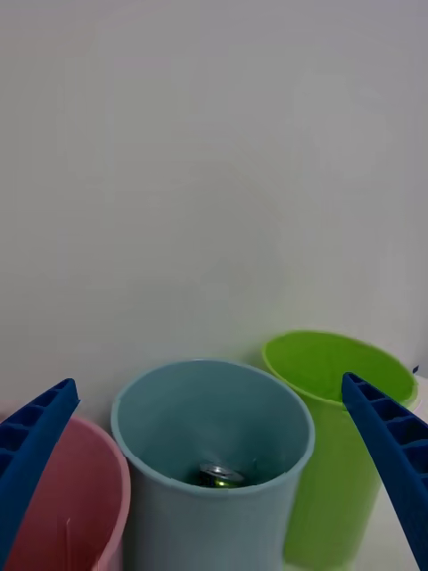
What depth would a depth sensor at the camera report for the surface at (302,34)?
0.344 m
Give the pixel coordinates of the pink bin.
(63,500)
Give a pixel on the lime green bin, and its distance along the optical axis in m.
(342,428), 0.323 m
Camera-to-surface at (66,494) range?
0.275 m
What's the range from the camera to the light blue bin near (214,464)?
0.379 m
